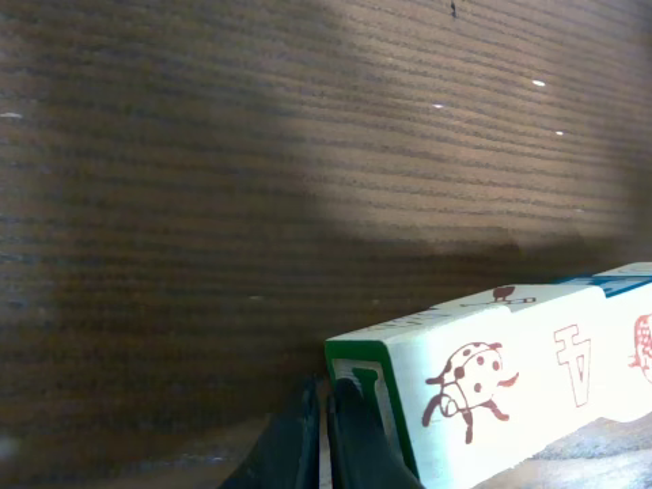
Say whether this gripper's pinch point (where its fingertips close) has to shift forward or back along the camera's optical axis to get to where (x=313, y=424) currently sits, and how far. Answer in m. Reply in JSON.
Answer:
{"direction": "back", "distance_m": 0.021}

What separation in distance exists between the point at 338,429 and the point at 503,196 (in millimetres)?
89

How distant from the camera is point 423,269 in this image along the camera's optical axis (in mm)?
115

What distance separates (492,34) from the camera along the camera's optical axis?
0.437ft

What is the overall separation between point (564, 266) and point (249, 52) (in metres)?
0.113

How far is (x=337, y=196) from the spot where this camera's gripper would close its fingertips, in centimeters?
4.7

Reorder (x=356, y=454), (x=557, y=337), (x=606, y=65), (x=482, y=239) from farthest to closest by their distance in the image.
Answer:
(x=606, y=65)
(x=482, y=239)
(x=557, y=337)
(x=356, y=454)

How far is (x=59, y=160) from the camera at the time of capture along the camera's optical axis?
82 mm

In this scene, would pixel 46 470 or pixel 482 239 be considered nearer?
pixel 46 470

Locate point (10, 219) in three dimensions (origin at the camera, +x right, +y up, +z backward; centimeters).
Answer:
(-5.6, 0.4, -7.8)

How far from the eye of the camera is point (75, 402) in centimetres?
8.0

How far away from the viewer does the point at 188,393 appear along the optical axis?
8.9 cm

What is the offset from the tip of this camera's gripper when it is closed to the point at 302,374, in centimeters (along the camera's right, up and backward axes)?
(-0.5, 0.5, -0.4)

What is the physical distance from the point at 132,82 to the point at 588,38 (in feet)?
0.498

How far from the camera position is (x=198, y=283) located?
91 mm

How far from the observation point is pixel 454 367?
0.258 feet

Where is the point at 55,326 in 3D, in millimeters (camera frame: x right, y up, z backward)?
(-49, -15, -80)

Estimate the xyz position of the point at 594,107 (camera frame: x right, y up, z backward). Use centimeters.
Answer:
(9.3, 4.7, -15.2)

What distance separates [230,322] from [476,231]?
73 millimetres

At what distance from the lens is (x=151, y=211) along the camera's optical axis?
0.290 feet

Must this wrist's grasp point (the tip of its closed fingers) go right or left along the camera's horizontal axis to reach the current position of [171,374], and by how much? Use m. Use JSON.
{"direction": "left", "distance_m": 0.030}

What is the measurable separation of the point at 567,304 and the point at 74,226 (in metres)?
0.099

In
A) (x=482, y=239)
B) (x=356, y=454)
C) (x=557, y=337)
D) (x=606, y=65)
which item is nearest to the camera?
(x=356, y=454)

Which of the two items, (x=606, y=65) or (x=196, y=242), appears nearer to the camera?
(x=196, y=242)

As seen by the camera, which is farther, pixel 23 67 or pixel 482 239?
pixel 482 239

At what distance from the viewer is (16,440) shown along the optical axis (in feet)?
0.250

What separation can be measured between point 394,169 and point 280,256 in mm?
38
